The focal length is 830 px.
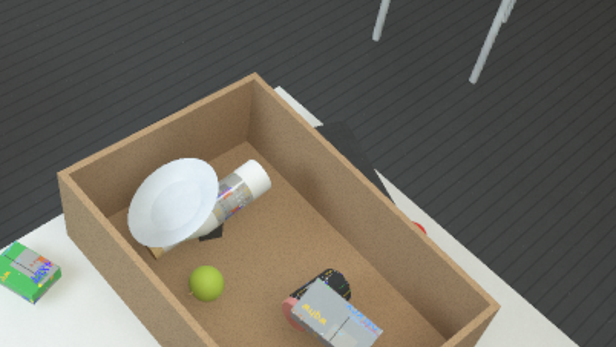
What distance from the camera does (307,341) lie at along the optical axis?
1370 mm

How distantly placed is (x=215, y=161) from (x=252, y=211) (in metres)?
0.130

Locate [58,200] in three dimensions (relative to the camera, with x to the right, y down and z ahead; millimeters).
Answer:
(-710, 78, 2393)

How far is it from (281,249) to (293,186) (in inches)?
5.67

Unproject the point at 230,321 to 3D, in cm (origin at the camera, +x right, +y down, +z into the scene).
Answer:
(-12.9, 24.6, 137.3)

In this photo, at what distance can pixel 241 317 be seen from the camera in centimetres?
138.2

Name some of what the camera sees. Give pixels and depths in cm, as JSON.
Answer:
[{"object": "plate", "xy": [173, 203], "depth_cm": 138.5}, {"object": "box", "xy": [336, 323], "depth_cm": 125.3}]

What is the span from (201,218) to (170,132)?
18.4cm

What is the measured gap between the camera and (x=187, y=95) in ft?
8.914

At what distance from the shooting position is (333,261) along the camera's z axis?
1.478 m

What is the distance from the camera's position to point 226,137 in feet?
5.129

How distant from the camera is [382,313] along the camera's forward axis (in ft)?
4.672

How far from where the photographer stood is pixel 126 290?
4.361 ft

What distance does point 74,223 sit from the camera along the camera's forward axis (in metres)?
1.369

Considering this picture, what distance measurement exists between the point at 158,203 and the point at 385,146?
1.405 meters
